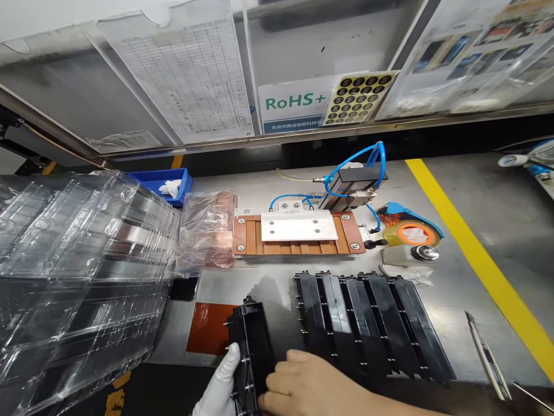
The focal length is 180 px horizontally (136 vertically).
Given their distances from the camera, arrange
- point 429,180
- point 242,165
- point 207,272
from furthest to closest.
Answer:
point 242,165 → point 429,180 → point 207,272

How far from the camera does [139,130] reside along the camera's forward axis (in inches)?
17.08

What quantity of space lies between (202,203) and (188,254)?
21.7cm

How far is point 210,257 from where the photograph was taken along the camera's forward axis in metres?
0.424

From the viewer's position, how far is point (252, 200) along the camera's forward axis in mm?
608

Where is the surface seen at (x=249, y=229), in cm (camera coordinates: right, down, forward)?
(-7.2, 7.3, 46.7)

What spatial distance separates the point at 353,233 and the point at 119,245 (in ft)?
1.646

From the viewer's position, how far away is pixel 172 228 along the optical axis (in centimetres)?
49.8

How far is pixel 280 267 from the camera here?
51.4 cm

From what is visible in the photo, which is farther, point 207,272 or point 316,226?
point 207,272

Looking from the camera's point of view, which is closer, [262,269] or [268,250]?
[268,250]

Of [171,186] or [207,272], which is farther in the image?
[171,186]

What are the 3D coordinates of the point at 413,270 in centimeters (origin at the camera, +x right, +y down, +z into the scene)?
(32.3, 19.8, 49.8)

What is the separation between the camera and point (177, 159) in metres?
1.645

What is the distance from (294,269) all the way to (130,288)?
1.277 ft

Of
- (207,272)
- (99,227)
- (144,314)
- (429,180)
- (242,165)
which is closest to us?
(99,227)

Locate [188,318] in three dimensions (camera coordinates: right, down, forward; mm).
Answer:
(-229, 378, 438)

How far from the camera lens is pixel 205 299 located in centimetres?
45.6

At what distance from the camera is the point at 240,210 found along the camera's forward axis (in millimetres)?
562

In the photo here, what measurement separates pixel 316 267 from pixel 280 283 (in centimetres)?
11.4

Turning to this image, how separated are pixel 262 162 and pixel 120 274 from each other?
64.63 inches

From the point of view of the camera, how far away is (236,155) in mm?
1659

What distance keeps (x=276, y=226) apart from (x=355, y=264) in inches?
10.51
